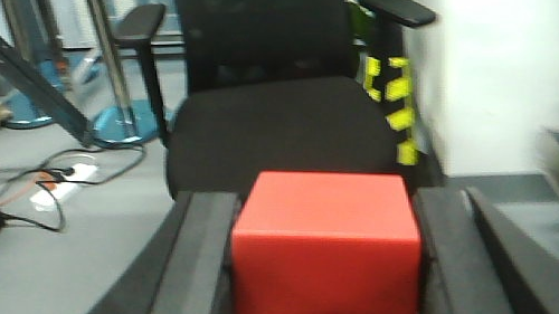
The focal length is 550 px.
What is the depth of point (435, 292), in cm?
8.6
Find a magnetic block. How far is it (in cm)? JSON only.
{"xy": [327, 243], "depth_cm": 9.1}
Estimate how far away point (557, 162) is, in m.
1.399
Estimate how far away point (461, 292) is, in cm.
8.4
